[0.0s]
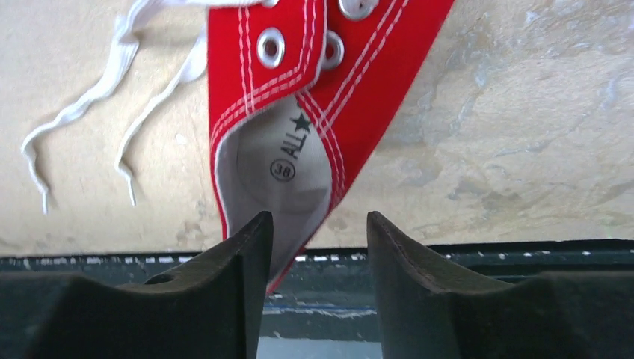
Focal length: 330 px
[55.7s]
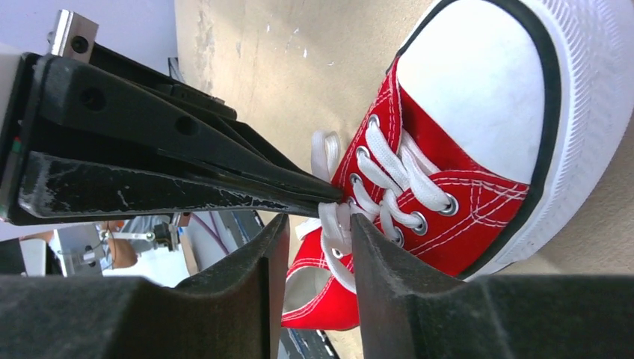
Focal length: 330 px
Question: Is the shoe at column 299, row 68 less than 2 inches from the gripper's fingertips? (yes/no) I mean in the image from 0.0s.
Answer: No.

